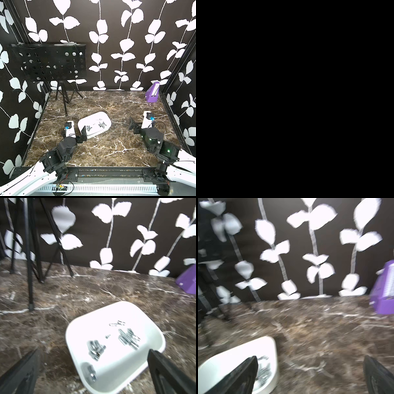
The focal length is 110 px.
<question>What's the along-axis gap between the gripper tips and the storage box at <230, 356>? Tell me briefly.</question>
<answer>7.3 in forward.</answer>
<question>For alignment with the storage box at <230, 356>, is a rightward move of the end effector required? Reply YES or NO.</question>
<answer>NO.</answer>
